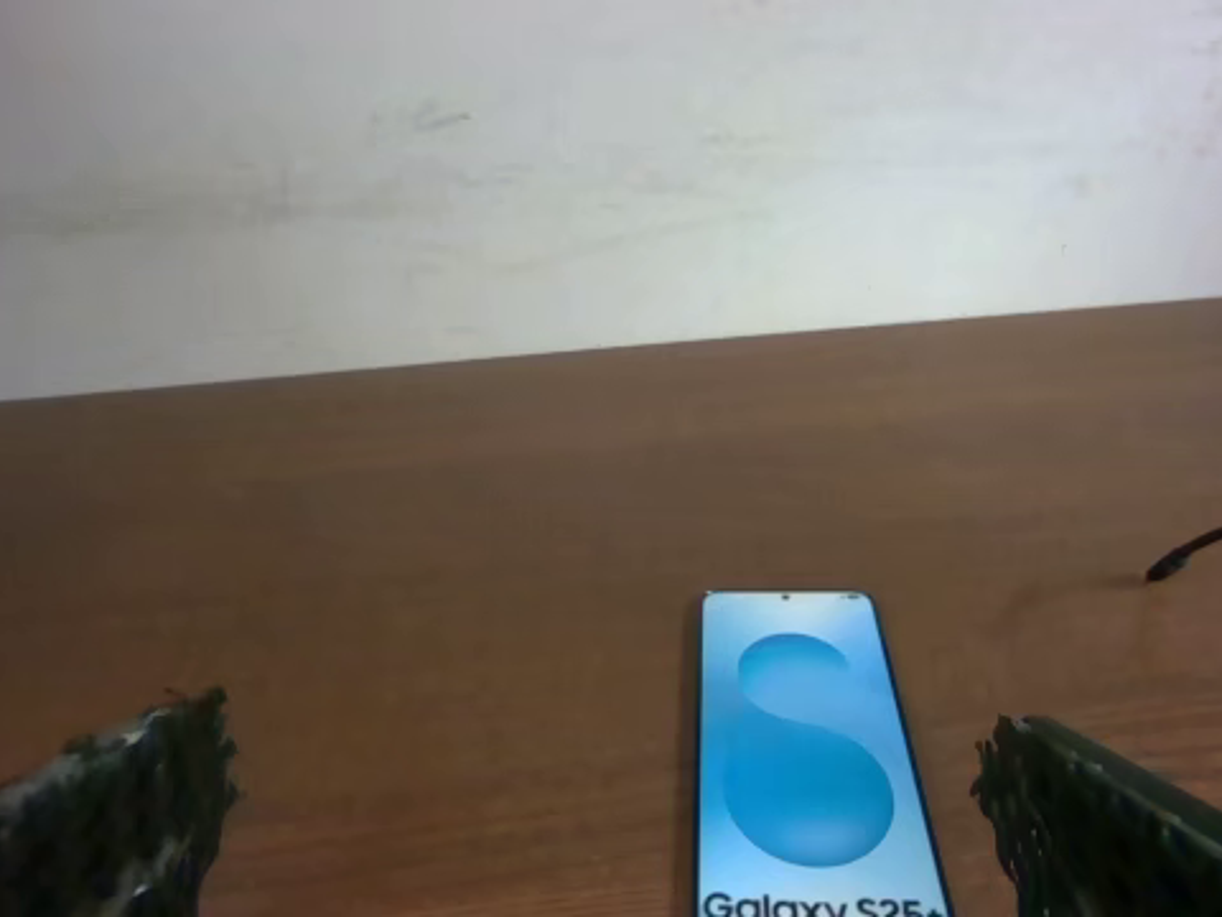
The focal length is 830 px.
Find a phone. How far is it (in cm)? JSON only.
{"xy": [815, 849], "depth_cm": 26.4}
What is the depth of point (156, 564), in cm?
43.0
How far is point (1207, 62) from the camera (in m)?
0.571
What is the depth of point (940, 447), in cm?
48.6
